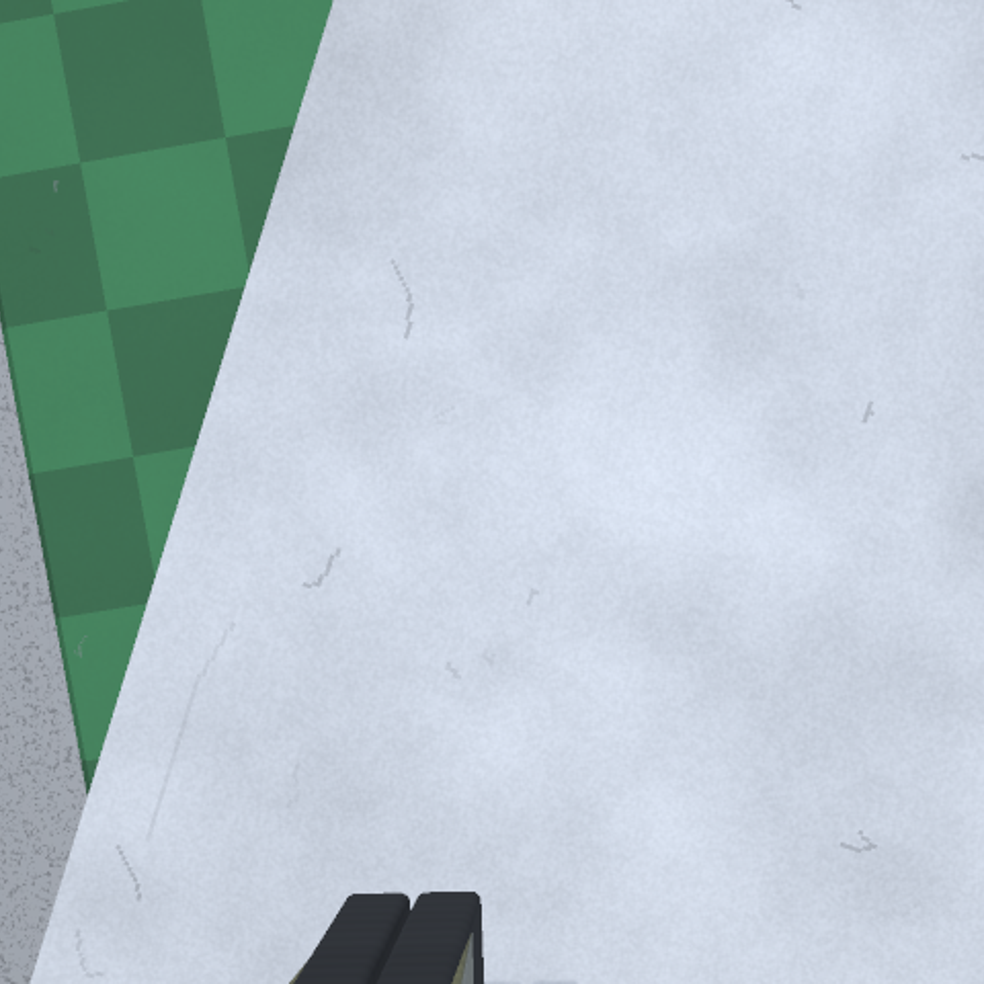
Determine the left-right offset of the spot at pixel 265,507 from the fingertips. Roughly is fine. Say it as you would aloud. left: three centimetres
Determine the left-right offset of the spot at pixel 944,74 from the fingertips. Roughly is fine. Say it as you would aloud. right: seven centimetres
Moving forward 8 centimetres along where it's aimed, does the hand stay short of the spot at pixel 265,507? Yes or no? no
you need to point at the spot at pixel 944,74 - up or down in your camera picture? up
